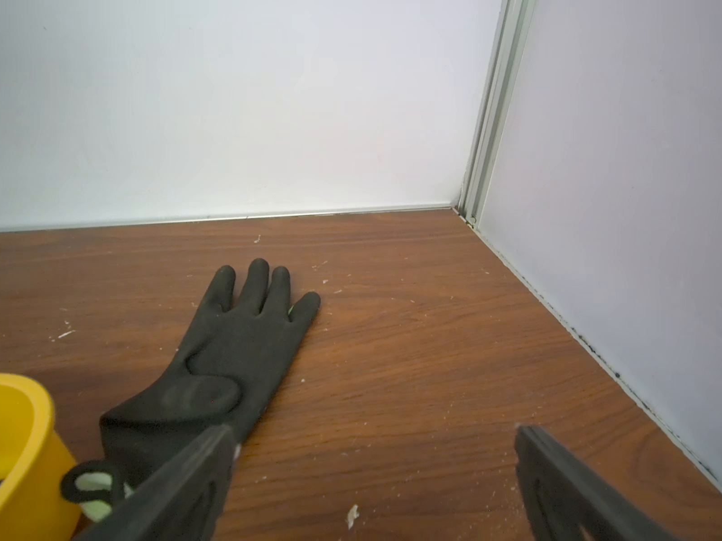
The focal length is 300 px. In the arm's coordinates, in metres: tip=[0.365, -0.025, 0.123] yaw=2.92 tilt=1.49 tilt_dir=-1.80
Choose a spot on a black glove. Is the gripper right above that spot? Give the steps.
Black glove: at (217, 386)
Spot straight below the gripper: below the picture
Offset right in the picture ≈ -0.104 m
Offset up in the picture ≈ 0.084 m
Picture right, in the arm's axes = (cos(yaw), sin(yaw)) = (cos(2.92), sin(2.92)) = (-0.976, 0.220)
Picture up, in the arm's axes = (-sin(yaw), cos(yaw)) = (-0.220, -0.976)
Move = offset right * picture right + offset up * picture up = -0.104 * (-0.976, 0.220) + 0.084 * (-0.220, -0.976) = (0.083, -0.105) m
New position = tip + move = (0.365, -0.025) + (0.083, -0.105) = (0.448, -0.130) m
Distance to move = sqrt(0.083^2 + (-0.105)^2) = 0.134 m
Lined up (within 0.02 m)? 0.134 >= 0.02, so no
